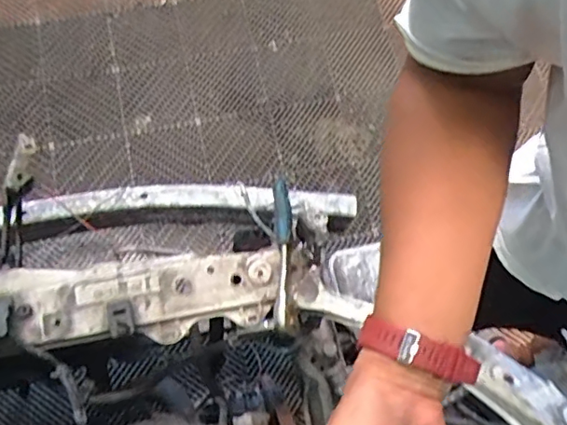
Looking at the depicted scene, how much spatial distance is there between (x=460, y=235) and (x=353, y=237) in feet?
3.38

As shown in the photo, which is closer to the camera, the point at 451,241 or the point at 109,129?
the point at 451,241

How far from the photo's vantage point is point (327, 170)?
1455 mm

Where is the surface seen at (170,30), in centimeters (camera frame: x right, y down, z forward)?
(-32.6, -52.5, 151.8)

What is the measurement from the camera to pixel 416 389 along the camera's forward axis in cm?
35.8

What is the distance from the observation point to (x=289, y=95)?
4.874ft

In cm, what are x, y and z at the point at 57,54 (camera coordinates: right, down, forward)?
(-62.6, -43.8, 144.0)

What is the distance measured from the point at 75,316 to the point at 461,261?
46.7cm

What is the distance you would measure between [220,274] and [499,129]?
0.40 metres

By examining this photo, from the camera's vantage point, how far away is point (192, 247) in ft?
4.37

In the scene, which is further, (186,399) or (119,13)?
(119,13)

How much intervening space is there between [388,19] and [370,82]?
0.24 meters

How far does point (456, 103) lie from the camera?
0.39 metres

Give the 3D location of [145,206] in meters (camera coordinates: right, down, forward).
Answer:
(-0.233, -0.010, 0.890)

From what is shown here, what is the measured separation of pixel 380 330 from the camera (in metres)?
0.37

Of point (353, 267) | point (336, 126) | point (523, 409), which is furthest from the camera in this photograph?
point (336, 126)

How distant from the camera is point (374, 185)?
4.822ft

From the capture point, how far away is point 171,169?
1402 millimetres

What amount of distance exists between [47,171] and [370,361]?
1.19 m

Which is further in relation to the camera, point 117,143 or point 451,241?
point 117,143

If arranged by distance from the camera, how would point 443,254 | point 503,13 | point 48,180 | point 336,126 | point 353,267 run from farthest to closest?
point 336,126 > point 48,180 > point 353,267 > point 443,254 > point 503,13

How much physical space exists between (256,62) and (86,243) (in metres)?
0.68

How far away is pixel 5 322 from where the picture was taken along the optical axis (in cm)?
59.6
